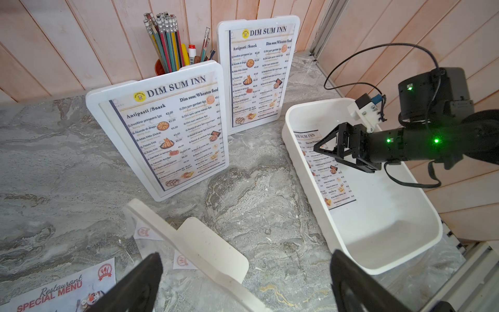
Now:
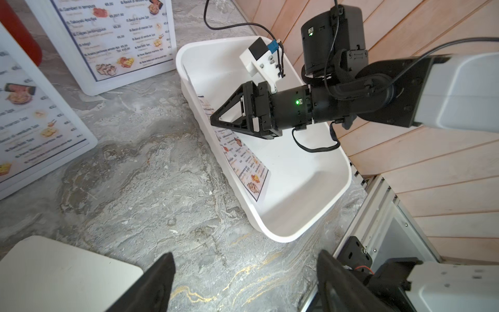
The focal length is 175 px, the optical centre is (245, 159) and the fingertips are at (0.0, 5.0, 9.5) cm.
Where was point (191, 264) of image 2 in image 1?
[279, 269]
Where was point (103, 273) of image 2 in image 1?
[226, 254]
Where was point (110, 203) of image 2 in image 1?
[231, 207]
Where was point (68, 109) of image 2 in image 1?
[226, 145]
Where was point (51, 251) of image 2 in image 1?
[200, 229]
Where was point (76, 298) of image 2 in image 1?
[210, 264]
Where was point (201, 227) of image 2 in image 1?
[288, 242]
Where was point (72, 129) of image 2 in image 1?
[222, 156]
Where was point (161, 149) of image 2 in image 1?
[263, 176]
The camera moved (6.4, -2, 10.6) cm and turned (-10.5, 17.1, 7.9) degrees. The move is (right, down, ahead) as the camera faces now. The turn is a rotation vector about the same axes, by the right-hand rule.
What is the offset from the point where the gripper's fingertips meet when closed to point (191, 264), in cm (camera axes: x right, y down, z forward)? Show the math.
Match in image 1: (279, 269)
Lens distortion: small
Corrected for the turn = (279, 269) rotated by (10.5, -17.1, -7.9) degrees = (237, 225)
Shift in x = 237 - 191 = 46 px
Pixels from centre = 237 - 245 = -8 px
Depth = (focal length * move right - pixels from centre * move ahead) / shift = (175 * 6.4 - (-8) * 10.6) / 46 = (1120 - (-84.8)) / 46 = 1204.8 / 46 = 26.2 cm
Right of the camera ~ -8.0 cm
Down from the camera ~ 14.7 cm
From the fingertips = (right, down, depth) - fingertips = (-8.0, 14.7, 26.2) - (0.0, 5.0, 9.5) = (-8.0, 9.7, 16.7) cm
Would closing now pinch that exact spot? no
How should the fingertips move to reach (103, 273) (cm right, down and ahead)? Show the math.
Match in image 1: (226, 254)
Lens distortion: small
Corrected for the turn = (226, 254) rotated by (10.5, -17.1, -7.9) degrees = (185, 226)
Shift in x = 185 - 103 = 82 px
Pixels from centre = 185 - 245 = -60 px
Depth = (focal length * move right - pixels from centre * move ahead) / shift = (175 * 6.4 - (-60) * 10.6) / 82 = (1120 - (-636)) / 82 = 1756 / 82 = 21.4 cm
Right of the camera ~ -17.3 cm
Down from the camera ~ 13.1 cm
From the fingertips = (right, down, depth) - fingertips = (-17.3, 13.1, 21.4) - (0.0, 5.0, 9.5) = (-17.3, 8.1, 11.9) cm
Would closing now pinch that exact spot? no
